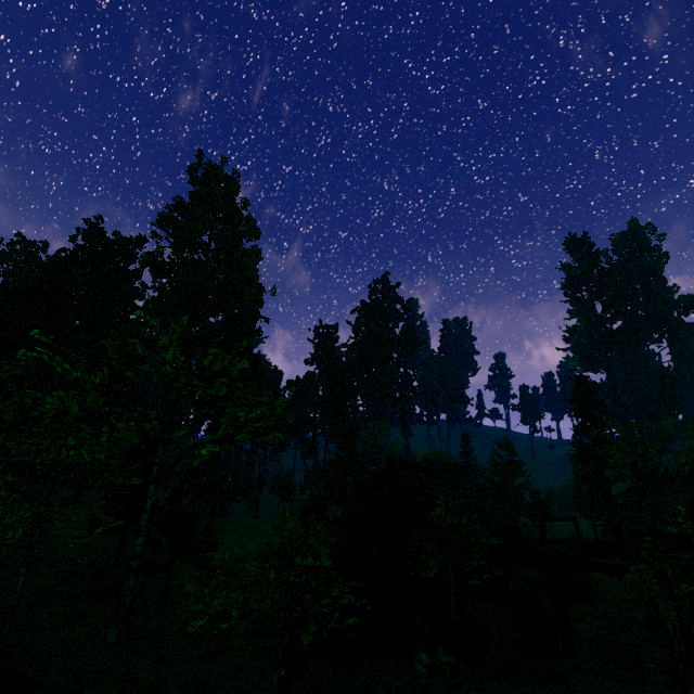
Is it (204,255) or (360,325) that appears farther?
(360,325)

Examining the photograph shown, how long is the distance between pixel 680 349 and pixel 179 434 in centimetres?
9942

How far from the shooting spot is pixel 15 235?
54500 mm

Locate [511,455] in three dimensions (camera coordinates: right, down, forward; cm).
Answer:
(2592, 1719, 5475)

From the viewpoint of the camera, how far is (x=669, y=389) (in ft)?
225

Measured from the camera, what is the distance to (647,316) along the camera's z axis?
7112 centimetres

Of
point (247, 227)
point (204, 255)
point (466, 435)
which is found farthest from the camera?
point (466, 435)

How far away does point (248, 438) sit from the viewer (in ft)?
49.6

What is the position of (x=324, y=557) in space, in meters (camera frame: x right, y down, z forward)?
(-0.49, 4.61, 7.58)

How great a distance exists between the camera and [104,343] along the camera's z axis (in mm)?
18031

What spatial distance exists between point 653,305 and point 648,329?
8267mm

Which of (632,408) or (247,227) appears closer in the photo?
(247,227)

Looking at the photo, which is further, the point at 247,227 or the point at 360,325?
the point at 360,325

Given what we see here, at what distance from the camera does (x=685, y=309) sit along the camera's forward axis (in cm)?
7438

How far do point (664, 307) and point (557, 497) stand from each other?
159 feet

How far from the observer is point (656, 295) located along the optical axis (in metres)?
76.8

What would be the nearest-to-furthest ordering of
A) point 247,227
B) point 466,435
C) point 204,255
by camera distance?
1. point 204,255
2. point 247,227
3. point 466,435

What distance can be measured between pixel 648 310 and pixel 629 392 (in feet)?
60.3

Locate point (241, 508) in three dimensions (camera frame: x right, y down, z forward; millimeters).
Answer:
(-20909, 31846, 68625)

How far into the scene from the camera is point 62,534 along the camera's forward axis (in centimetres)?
3106

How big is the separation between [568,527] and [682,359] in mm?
44777

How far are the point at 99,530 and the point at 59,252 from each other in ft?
155

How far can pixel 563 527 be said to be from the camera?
198ft
